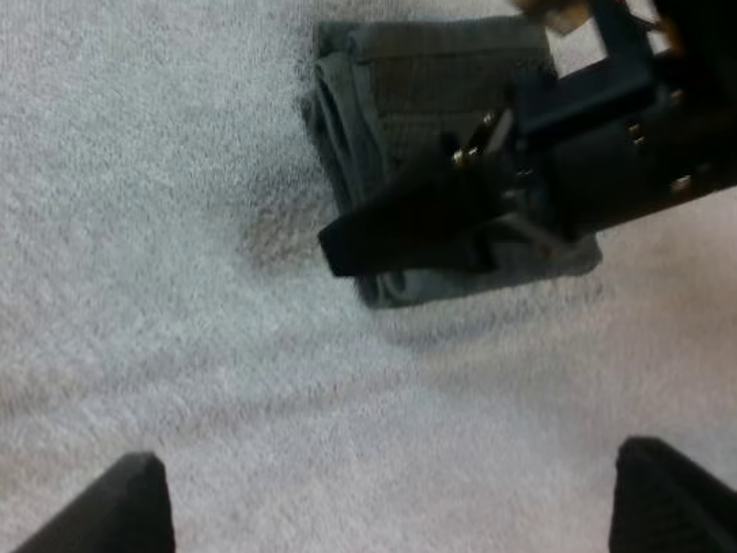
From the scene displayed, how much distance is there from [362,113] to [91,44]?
129 mm

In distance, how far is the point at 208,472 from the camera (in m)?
0.36

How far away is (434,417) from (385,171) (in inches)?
4.97

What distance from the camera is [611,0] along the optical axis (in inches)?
10.64

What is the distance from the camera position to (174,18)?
1.257 ft

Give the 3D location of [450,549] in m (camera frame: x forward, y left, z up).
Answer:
(0.412, -0.041, -0.135)

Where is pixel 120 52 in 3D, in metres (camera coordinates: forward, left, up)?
(0.367, 0.109, 0.099)

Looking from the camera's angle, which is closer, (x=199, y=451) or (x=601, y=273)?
(x=199, y=451)

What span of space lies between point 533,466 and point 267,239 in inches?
7.49

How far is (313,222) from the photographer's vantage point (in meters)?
0.40

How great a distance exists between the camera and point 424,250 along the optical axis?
30.3 centimetres

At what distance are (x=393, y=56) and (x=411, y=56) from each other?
0.038ft

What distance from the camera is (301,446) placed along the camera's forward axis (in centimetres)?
38.0

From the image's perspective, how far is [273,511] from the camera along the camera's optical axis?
0.37 meters

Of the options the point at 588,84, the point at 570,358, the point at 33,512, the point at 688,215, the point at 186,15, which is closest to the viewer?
the point at 588,84

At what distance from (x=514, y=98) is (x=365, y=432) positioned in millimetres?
182

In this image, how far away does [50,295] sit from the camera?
33.5 cm

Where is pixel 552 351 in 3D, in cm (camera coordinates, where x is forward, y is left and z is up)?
(46.7, -10.3, -4.2)

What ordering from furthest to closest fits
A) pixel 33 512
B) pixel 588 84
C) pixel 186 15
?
pixel 186 15 → pixel 33 512 → pixel 588 84

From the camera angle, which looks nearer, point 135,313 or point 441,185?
point 441,185

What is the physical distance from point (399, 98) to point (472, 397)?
16.0 cm

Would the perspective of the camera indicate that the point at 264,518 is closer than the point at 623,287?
Yes

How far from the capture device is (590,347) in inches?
19.01
